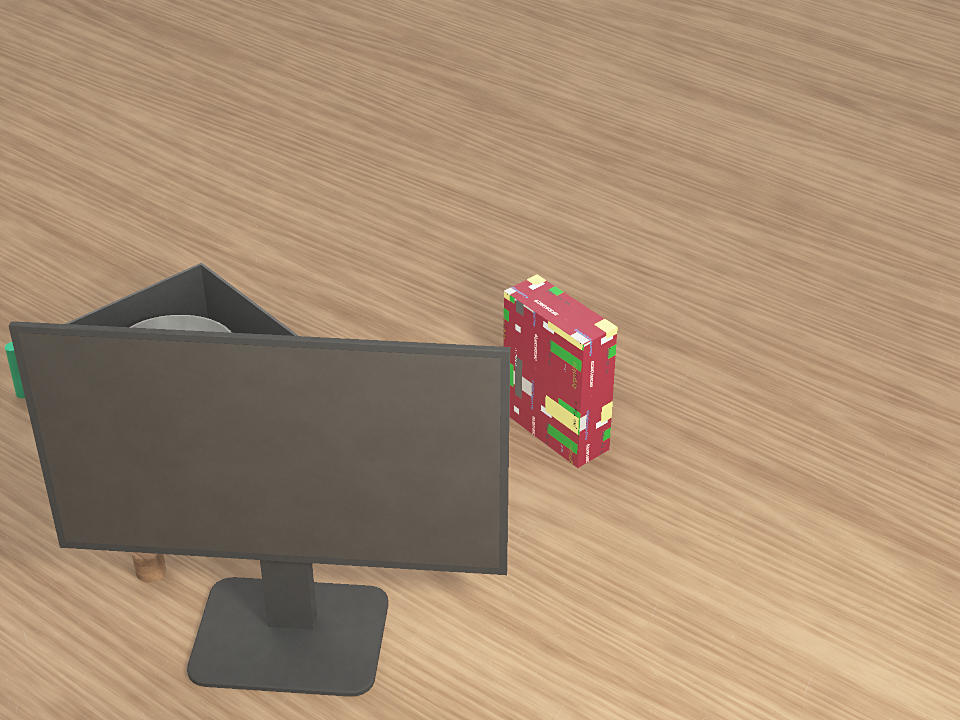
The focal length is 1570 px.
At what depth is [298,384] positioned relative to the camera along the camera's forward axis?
63.85 inches

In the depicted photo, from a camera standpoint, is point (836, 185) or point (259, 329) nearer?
point (259, 329)

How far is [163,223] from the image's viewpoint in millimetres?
2586

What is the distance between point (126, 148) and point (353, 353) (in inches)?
52.81

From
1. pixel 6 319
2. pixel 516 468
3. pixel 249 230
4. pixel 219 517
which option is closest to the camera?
pixel 219 517

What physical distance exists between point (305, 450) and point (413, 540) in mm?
168

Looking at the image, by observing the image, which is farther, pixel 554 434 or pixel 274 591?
pixel 554 434

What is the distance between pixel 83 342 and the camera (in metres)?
1.61

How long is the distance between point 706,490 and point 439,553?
471 millimetres

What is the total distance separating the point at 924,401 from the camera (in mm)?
2218

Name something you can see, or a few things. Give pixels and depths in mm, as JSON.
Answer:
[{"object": "monitor", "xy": [274, 476], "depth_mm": 1704}, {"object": "cylinder", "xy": [149, 566], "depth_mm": 1923}]

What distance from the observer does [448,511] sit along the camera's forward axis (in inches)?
67.48

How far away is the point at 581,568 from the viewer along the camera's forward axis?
1.96 metres

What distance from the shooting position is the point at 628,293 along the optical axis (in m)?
2.43

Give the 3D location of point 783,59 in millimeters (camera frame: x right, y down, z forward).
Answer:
(590, -585, 3046)

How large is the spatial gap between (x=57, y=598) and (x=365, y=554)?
1.393 ft

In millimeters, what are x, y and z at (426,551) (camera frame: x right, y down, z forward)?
(-60, 215, 1755)

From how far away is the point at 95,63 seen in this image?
3.04m
